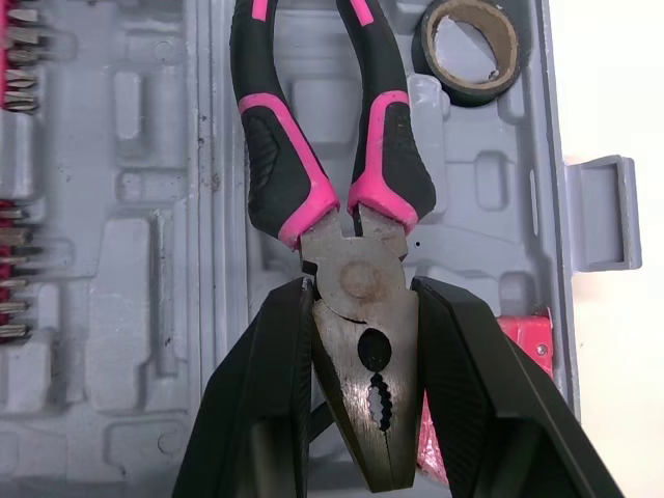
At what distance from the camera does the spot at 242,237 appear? 14.2 cm
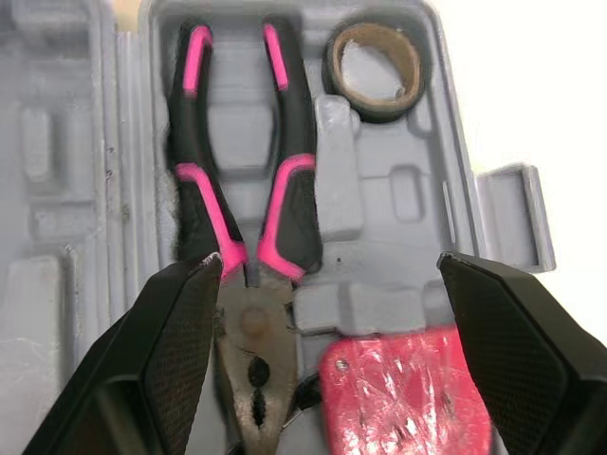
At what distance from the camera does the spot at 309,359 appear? 13.7 cm
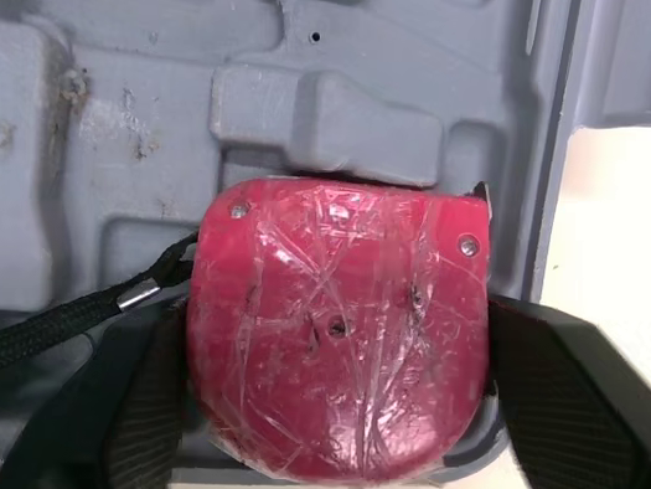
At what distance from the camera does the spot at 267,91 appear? 9.8 cm
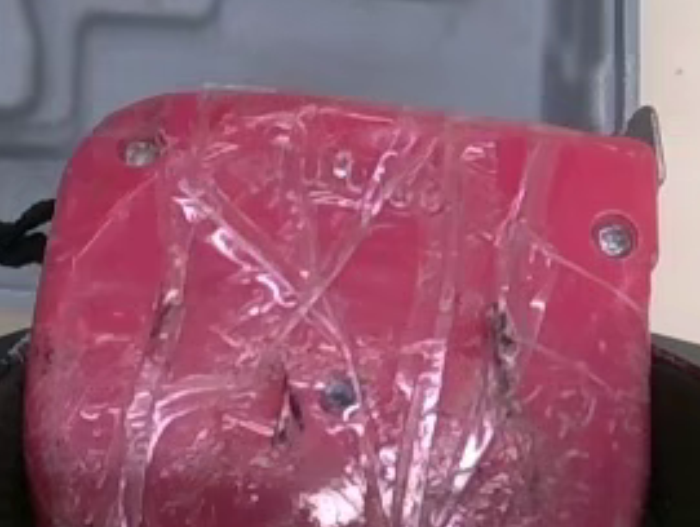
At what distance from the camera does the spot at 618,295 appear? 9.4 cm
